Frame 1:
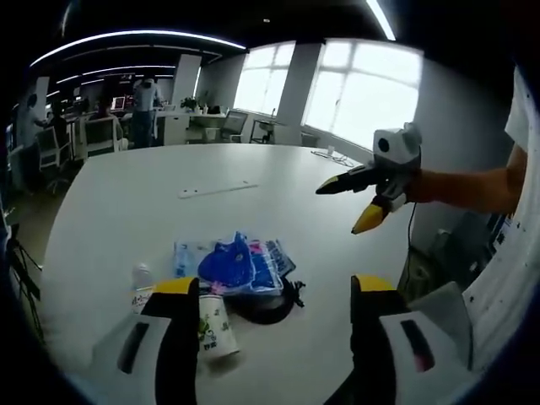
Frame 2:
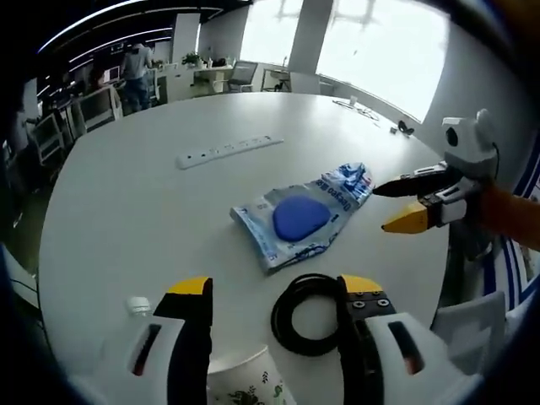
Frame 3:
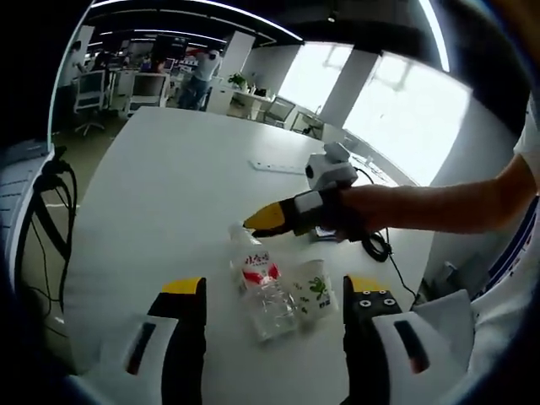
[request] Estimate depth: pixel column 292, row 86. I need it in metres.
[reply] Approximately 3.77m
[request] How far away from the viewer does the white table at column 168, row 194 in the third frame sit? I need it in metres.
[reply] Approximately 0.31m
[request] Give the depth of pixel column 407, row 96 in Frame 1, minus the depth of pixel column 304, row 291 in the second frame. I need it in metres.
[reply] 1.38m
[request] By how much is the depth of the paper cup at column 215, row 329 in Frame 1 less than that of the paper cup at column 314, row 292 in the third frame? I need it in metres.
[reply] 0.05m
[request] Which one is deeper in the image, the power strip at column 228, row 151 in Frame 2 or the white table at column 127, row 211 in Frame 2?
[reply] The power strip
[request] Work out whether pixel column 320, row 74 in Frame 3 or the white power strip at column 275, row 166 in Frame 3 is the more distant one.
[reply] Pixel column 320, row 74 in Frame 3
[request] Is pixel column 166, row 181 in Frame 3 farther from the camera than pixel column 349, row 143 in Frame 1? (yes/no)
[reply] No
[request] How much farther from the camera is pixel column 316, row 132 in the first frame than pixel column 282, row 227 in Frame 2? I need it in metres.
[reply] 2.50m
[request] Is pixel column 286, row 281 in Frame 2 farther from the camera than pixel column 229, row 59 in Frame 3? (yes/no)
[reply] No
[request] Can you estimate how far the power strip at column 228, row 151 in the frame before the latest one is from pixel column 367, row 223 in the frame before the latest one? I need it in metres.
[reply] Approximately 0.36m
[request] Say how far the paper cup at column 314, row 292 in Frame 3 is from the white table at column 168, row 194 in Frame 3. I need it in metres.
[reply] Approximately 0.31m
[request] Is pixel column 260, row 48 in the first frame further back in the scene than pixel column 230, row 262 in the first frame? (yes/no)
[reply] Yes
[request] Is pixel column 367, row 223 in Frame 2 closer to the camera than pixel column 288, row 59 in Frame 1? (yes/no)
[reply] Yes
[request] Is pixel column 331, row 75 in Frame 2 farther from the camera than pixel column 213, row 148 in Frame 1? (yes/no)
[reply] Yes
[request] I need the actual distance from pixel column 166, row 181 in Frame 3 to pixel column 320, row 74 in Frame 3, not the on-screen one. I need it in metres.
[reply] Approximately 4.09m
